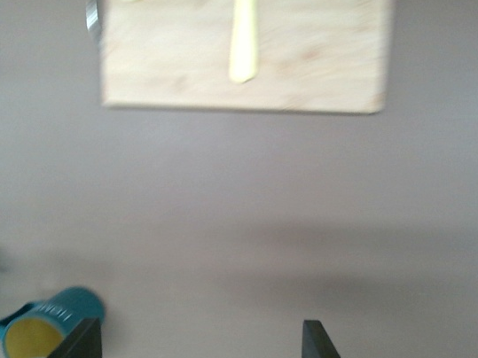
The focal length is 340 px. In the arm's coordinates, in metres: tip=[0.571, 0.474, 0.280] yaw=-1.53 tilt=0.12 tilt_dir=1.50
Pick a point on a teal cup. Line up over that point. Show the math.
Teal cup: at (34, 330)
Where the gripper would land: (243, 225)
Error right in the image ~ -0.241 m
Error up in the image ~ -0.111 m
Image right, in the arm's axes = (cos(yaw), sin(yaw)) = (cos(-1.53), sin(-1.53)) = (0.041, -0.999)
Image up, in the arm's axes = (-sin(yaw), cos(yaw)) = (0.999, 0.041)
Move = error right * image right + error up * image up = -0.241 * (0.041, -0.999) + (-0.111) * (0.999, 0.041) = (-0.121, 0.236) m
Goal = tip + move = (0.571, 0.474) + (-0.121, 0.236) = (0.450, 0.710) m
Length of the move = sqrt((-0.121)**2 + 0.236**2) = 0.265 m
Lined up already (within 0.02 m)? 0.265 >= 0.02, so no
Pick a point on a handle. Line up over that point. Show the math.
Handle: at (245, 26)
Where the gripper would land: (243, 225)
Error right in the image ~ 0.006 m
Error up in the image ~ 0.239 m
Image right, in the arm's axes = (cos(yaw), sin(yaw)) = (cos(-1.53), sin(-1.53)) = (0.041, -0.999)
Image up, in the arm's axes = (-sin(yaw), cos(yaw)) = (0.999, 0.041)
Move = error right * image right + error up * image up = 0.006 * (0.041, -0.999) + 0.239 * (0.999, 0.041) = (0.239, 0.004) m
Goal = tip + move = (0.571, 0.474) + (0.239, 0.004) = (0.810, 0.478) m
Length of the move = sqrt(0.239**2 + 0.004**2) = 0.239 m
Lined up already (within 0.02 m)? 0.239 >= 0.02, so no
